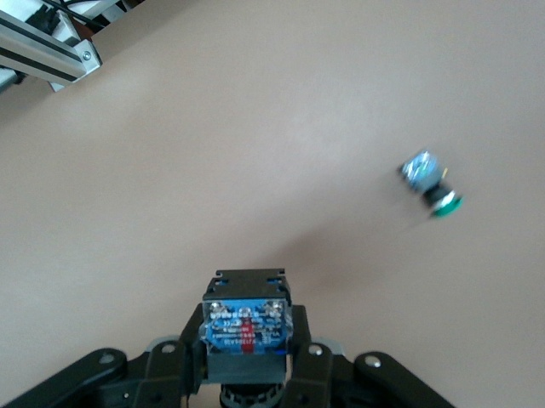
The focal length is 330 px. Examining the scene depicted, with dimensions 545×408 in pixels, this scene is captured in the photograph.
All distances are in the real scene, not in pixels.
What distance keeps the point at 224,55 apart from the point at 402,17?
0.22m

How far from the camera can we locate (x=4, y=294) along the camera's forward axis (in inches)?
19.63

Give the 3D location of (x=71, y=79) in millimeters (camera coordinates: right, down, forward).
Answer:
(-272, -170, 439)

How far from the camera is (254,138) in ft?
1.41

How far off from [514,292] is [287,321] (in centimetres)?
41.6

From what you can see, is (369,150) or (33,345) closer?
(369,150)

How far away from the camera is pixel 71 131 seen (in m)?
0.46

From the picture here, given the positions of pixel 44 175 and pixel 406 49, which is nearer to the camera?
pixel 406 49

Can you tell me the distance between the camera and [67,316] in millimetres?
490

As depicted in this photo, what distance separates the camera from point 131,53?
1.438 feet

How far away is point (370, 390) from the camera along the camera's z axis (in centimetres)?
10.1

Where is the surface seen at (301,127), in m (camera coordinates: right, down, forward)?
(0.034, -0.099, 0.423)

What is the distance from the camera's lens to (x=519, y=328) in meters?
0.42

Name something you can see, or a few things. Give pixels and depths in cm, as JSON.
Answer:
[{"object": "green-capped twin", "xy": [433, 185], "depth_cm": 39.2}]

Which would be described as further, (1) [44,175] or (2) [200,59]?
(1) [44,175]

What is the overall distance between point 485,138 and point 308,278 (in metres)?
0.28

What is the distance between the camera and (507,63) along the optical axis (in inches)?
15.22

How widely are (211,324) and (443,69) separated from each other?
41.0cm
